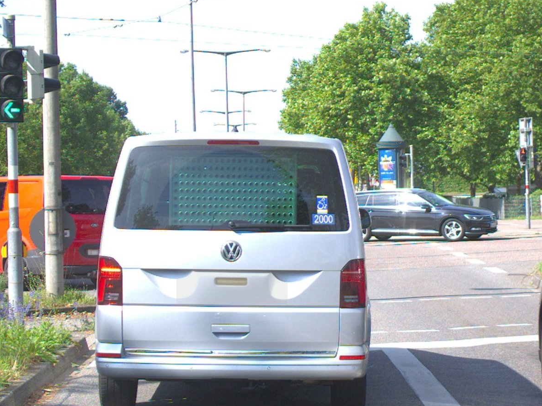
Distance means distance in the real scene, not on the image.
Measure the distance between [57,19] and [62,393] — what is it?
29.7ft

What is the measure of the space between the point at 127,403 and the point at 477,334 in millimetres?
7776

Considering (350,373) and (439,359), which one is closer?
(350,373)

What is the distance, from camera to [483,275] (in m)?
28.0

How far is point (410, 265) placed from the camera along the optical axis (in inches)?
1239

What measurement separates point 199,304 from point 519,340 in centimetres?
752

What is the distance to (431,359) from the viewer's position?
14.7m

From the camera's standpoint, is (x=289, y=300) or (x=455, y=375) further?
(x=455, y=375)

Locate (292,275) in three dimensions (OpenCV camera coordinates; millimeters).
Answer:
(140, 468, 10165)

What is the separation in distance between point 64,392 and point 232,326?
2634 millimetres

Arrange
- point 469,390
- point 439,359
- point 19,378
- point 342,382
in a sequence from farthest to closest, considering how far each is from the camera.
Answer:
point 439,359 → point 469,390 → point 19,378 → point 342,382

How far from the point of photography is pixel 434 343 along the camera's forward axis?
16311 millimetres

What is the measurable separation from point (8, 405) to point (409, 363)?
480 cm

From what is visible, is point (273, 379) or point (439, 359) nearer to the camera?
point (273, 379)

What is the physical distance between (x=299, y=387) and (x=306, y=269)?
0.73 m

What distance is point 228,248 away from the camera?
10.2m

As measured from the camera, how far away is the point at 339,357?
9878 millimetres

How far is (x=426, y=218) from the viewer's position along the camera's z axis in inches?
1711

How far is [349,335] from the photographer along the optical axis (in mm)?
9914

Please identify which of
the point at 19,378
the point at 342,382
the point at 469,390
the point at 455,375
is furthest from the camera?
the point at 455,375

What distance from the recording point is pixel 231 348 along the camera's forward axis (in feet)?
32.2

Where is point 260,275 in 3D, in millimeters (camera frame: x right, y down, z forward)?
(-64, 454, 9896)

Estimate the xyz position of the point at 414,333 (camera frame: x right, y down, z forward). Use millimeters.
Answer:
(1586, 1436, 17359)
